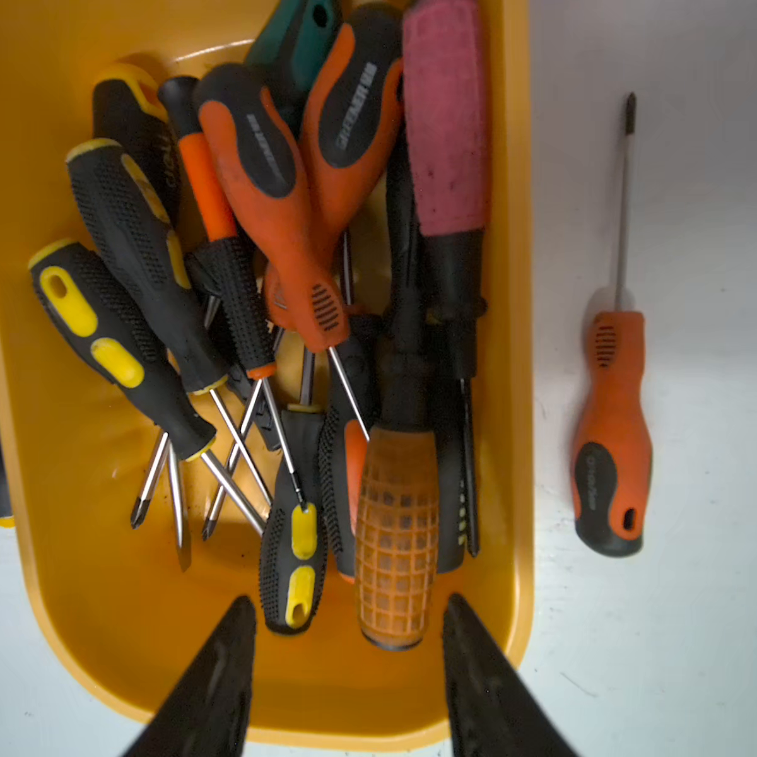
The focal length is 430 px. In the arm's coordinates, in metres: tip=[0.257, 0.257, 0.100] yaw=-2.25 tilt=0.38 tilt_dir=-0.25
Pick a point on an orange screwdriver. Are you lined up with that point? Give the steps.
Orange screwdriver: pixel (613, 448)
Where the gripper would land: (365, 533)
Gap right in the picture ≈ 0.083 m
Gap up in the picture ≈ 0.021 m
Picture right, in the arm's axes = (cos(yaw), sin(yaw)) = (cos(-2.25), sin(-2.25)) = (-0.628, -0.778)
Picture up, in the arm's axes = (-sin(yaw), cos(yaw)) = (0.778, -0.628)
Move = gap right × picture right + gap up × picture up = 0.083 × (-0.628, -0.778) + 0.021 × (0.778, -0.628) = (-0.036, -0.078) m
Target = tip + move = (0.257, 0.257) + (-0.036, -0.078) = (0.221, 0.179) m
Distance to move = √((-0.036)² + (-0.078)²) = 0.086 m
Lined up (within 0.02 m)? 0.086 ≥ 0.02, so no
